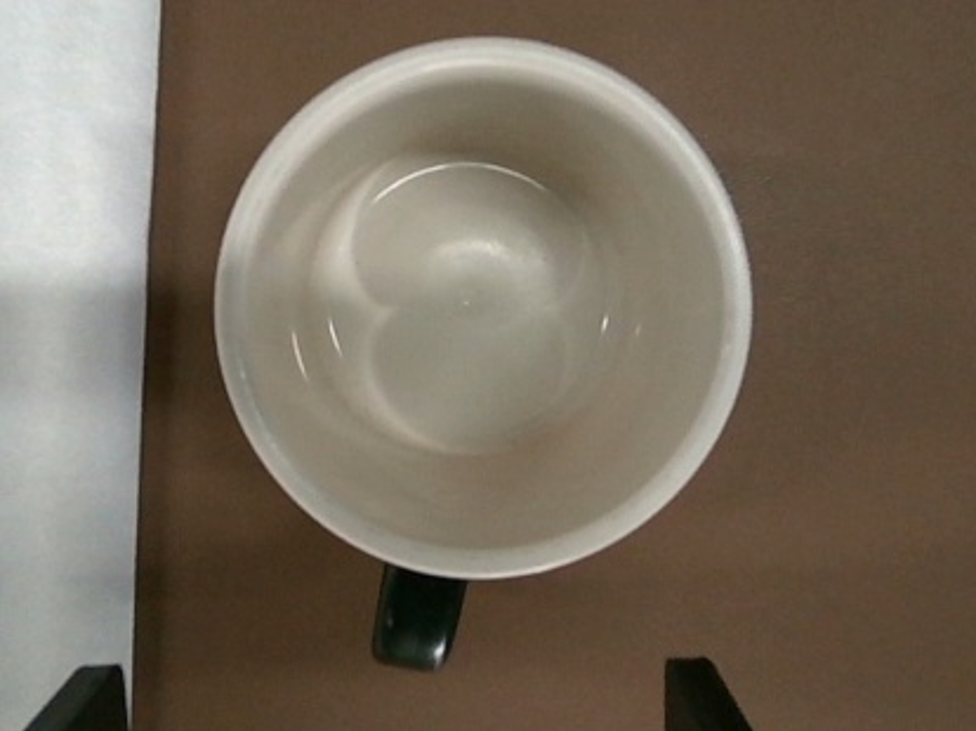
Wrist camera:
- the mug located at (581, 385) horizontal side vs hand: right
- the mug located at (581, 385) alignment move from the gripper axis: 4 centimetres to the right, 4 centimetres up
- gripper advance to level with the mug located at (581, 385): 7 centimetres
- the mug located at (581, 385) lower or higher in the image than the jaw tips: higher
